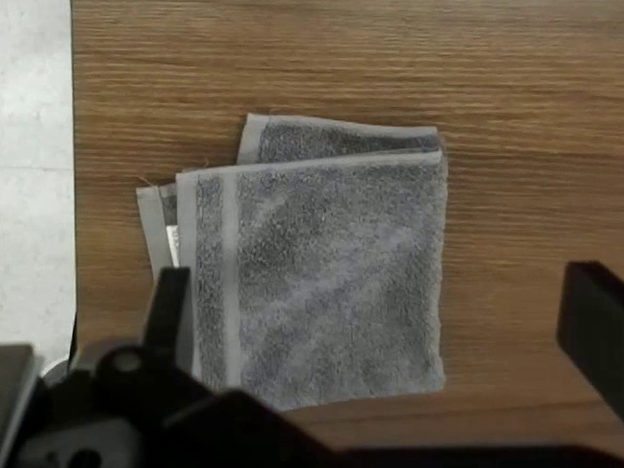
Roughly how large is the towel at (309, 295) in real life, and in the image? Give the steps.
Real size ≈ 18.0 cm
Endpoints: (308, 405), (312, 118)
Size in the image = √((312 − 308)² + (405 − 118)²) = 287 px
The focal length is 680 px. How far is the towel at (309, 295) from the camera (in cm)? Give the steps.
Distance = focal length × real size / size in the image = 680 × 18.0 / 287 = 42.6 cm
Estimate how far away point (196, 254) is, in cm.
41.9
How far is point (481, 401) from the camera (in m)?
0.48
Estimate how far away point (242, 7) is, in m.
0.41
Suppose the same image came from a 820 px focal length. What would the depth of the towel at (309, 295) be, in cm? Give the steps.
Distance = focal length × real size / size in the image = 820 × 18.0 / 287 = 51.4 cm
